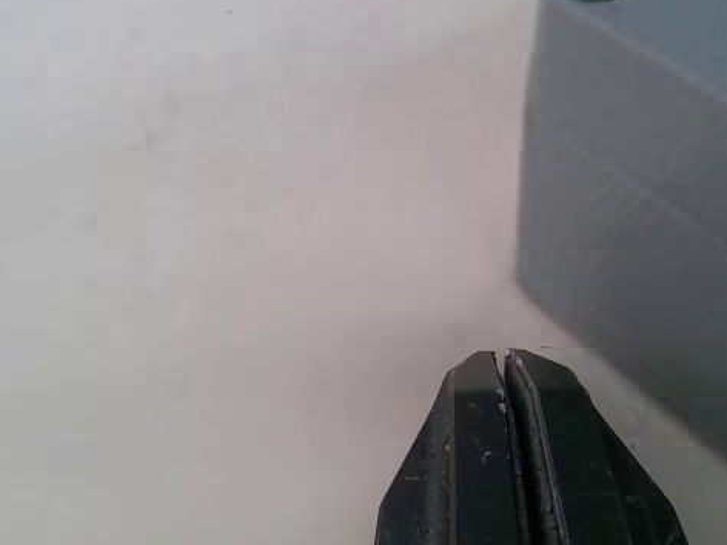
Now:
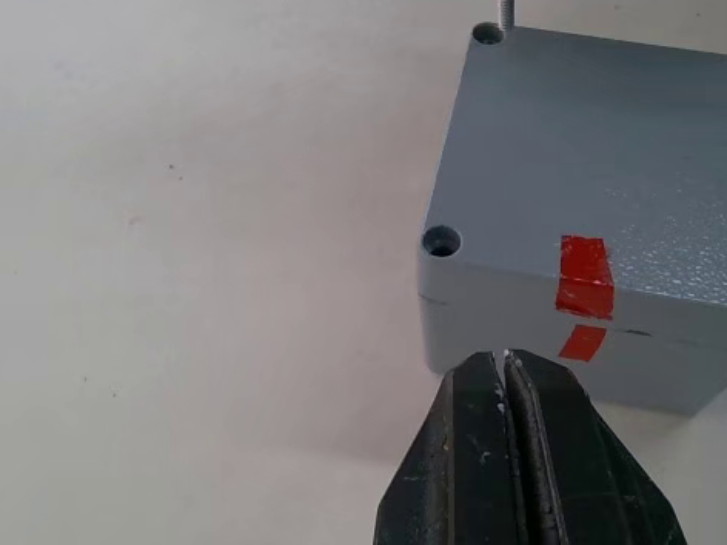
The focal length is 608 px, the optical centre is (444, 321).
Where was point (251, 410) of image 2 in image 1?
[279, 535]
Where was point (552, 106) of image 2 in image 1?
out of view
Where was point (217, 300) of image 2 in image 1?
[219, 339]
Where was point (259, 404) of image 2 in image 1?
[292, 523]
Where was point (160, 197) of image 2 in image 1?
[133, 178]
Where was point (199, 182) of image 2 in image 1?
[192, 153]
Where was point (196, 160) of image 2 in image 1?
[187, 123]
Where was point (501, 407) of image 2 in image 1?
on the gripper
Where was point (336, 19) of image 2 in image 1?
out of view
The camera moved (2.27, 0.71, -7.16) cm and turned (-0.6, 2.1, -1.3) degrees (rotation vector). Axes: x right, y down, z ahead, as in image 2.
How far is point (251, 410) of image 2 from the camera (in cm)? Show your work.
Same point in image 1: (279, 535)
Lens distortion: small
Without the rotation = (279, 535) rotated by (0.6, -2.1, 1.3) degrees = (251, 526)
Shift in y = 526 − 410 = 116 px
Pixels from centre = 526 − 321 = 205 px
Depth = (focal length × move down − pixels from centre × move ahead) / shift = (608 × 0.71 − 205 × (-7.16)) / 116 = (431.68 − (-1467.8)) / 116 = 1899.48 / 116 = 16.4 cm
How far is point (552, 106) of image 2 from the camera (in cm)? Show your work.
Same point in image 1: out of view, so can't triangulate
Depth by eye ≈ 13.3 cm
